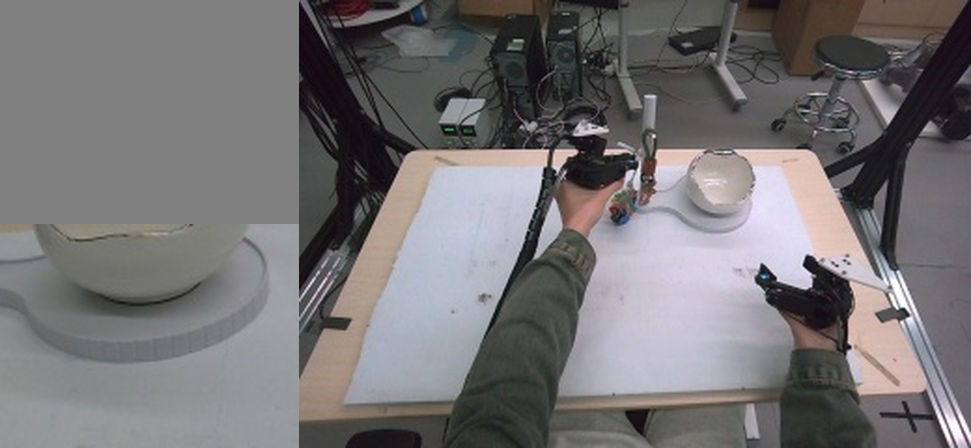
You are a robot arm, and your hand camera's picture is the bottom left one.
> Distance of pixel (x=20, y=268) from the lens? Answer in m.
0.355 m
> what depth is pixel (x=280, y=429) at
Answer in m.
0.220 m
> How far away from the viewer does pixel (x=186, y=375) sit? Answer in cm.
25.7 cm
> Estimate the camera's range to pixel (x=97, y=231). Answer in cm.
32.7 cm
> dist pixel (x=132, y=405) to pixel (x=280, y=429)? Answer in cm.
7.3 cm
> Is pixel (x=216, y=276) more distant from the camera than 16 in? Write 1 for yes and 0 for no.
0
